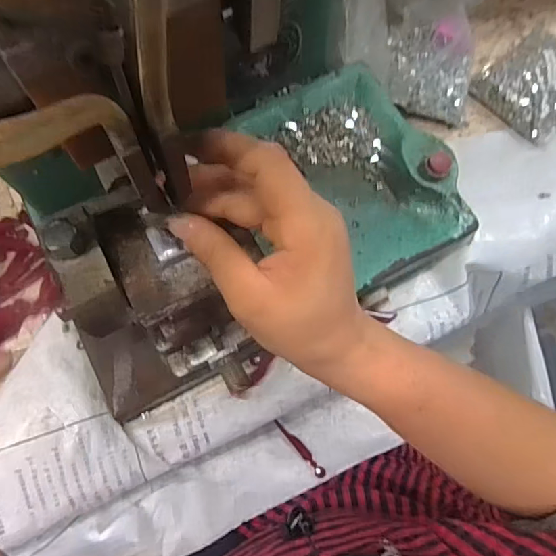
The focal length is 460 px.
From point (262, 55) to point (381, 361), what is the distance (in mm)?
256

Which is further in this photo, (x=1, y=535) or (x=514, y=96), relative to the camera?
(x=514, y=96)

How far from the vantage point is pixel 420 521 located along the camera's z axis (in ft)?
1.064

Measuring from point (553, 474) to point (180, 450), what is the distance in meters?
0.274

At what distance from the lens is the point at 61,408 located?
1.264 ft

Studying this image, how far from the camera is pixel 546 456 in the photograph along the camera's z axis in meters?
0.286

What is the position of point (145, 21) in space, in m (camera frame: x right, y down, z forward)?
(-0.037, -0.070, 0.125)

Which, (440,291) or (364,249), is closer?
(364,249)

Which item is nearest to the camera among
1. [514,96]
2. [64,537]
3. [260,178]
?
[260,178]

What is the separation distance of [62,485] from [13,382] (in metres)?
0.098

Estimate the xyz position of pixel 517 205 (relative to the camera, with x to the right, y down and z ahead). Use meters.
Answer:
(0.223, -0.068, 0.462)

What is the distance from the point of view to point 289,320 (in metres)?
0.229

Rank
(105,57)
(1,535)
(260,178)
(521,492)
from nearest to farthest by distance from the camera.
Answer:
(105,57) < (260,178) < (521,492) < (1,535)

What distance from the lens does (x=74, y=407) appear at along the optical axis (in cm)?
38.7

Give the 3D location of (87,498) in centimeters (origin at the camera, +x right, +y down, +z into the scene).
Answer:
(-16.2, 18.7, 38.0)

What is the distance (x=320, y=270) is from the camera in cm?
22.2

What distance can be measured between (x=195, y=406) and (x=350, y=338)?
0.705ft

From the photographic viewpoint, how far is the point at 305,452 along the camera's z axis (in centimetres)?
48.7

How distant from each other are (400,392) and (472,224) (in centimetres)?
19.9

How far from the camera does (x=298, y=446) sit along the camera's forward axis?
495mm

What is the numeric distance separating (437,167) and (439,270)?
104mm

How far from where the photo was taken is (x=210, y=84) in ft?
0.585

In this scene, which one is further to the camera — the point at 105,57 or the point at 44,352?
the point at 44,352
